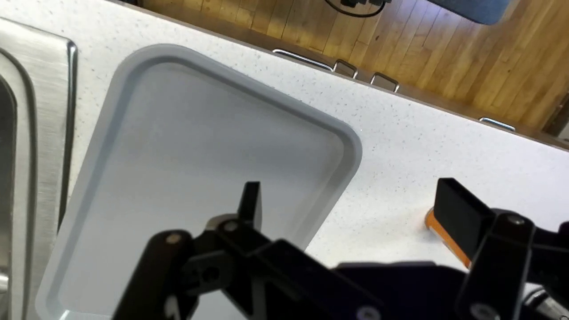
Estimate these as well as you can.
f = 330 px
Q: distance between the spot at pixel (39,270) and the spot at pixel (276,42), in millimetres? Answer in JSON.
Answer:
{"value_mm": 963}
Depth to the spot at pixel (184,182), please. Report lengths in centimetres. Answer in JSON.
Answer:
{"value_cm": 39.2}
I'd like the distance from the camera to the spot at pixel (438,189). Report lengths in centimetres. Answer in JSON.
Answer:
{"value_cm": 15.8}
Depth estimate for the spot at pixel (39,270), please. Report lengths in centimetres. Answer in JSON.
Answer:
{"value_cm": 39.5}
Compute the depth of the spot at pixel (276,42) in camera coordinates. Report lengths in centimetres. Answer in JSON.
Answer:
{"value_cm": 114.2}
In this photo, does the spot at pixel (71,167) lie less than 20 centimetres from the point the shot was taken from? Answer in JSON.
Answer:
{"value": false}
